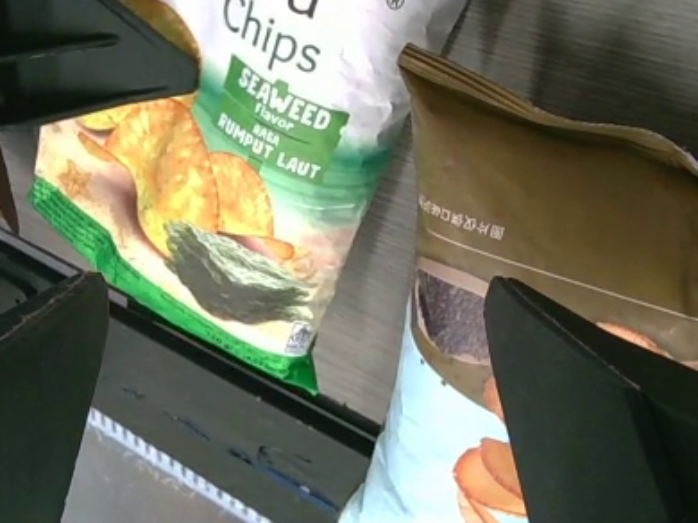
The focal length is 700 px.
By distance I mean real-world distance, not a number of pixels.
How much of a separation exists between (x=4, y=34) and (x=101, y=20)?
0.032 meters

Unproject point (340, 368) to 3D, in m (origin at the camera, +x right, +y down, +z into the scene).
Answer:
(-0.005, 0.057, 0.387)

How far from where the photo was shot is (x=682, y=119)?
24.3 cm

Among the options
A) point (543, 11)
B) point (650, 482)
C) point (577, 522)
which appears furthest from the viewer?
point (543, 11)

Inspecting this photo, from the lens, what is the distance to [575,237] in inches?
8.00

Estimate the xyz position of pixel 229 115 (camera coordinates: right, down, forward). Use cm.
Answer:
(-4.4, -5.3, 25.1)

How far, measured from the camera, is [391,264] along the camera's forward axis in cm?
33.5

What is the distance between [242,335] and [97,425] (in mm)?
301

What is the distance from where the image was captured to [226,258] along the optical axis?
0.281m

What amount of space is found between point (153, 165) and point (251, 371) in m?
0.187

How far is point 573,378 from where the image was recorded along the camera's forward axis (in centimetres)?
10.4

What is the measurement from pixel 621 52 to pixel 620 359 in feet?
0.574

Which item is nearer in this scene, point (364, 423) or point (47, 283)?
point (364, 423)

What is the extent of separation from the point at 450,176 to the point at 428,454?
0.098m

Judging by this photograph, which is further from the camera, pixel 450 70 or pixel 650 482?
pixel 450 70

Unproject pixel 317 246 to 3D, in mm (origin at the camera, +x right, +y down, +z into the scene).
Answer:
(-13, -6, 276)

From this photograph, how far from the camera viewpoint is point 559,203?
0.673 feet

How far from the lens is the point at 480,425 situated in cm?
22.9

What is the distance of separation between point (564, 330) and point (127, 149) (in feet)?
0.766

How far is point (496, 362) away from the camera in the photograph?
14.4 cm

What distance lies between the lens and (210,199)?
268 mm

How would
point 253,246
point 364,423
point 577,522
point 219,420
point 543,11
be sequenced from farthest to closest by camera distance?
point 219,420
point 364,423
point 253,246
point 543,11
point 577,522

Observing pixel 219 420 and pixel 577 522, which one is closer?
pixel 577 522
